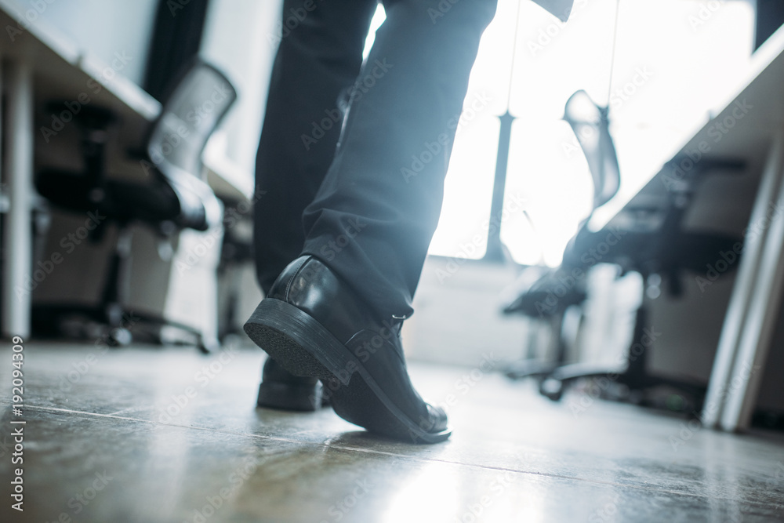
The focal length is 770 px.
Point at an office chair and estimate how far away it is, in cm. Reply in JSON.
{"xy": [629, 253], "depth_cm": 239.0}
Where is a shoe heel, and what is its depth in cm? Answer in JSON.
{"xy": [298, 341], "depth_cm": 82.1}
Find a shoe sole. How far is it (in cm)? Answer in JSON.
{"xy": [331, 367], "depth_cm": 83.3}
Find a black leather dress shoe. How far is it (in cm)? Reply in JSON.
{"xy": [343, 352], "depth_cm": 85.1}
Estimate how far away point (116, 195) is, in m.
2.23
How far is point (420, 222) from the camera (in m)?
0.90
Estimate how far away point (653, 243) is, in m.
2.33
